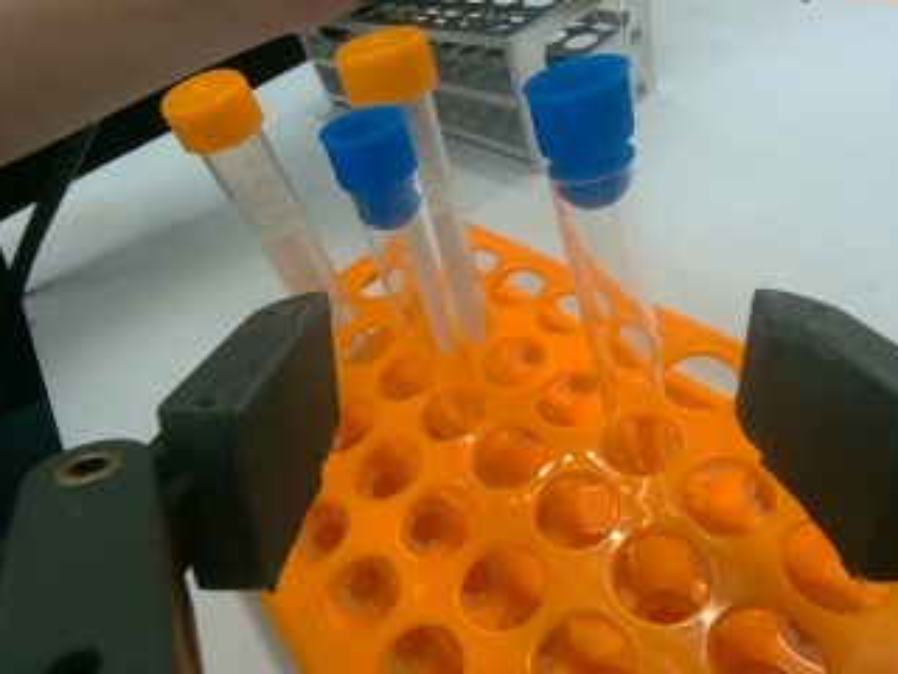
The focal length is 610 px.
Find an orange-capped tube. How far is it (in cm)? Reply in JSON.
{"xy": [214, 113], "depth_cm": 13.8}
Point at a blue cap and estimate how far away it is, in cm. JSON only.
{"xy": [366, 141], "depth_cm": 10.6}
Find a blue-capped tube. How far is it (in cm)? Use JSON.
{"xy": [576, 94], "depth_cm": 8.7}
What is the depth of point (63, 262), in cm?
41.0
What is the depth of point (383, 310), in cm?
20.0
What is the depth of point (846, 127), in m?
0.288
